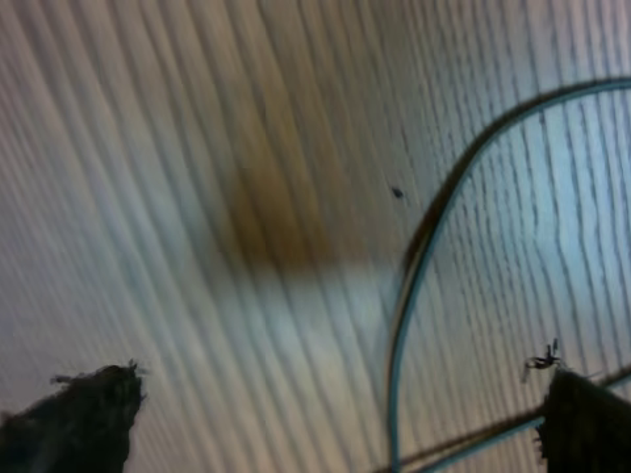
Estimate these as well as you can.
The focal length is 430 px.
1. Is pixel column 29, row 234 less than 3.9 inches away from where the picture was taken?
No.
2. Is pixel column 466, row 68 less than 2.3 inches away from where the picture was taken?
No.
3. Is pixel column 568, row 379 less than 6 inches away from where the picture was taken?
Yes.
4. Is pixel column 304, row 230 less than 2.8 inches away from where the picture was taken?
No.
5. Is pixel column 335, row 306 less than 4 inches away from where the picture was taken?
No.
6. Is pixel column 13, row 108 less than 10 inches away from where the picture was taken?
Yes.
